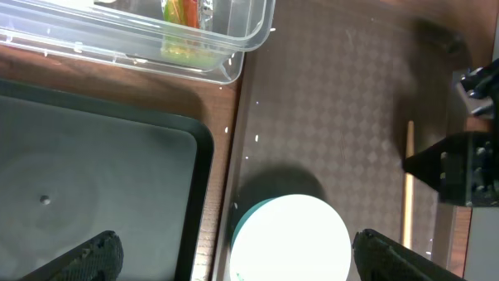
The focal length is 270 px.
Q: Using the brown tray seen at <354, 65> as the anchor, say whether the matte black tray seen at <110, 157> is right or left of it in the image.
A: Left.
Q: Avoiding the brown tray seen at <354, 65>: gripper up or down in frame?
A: Down.
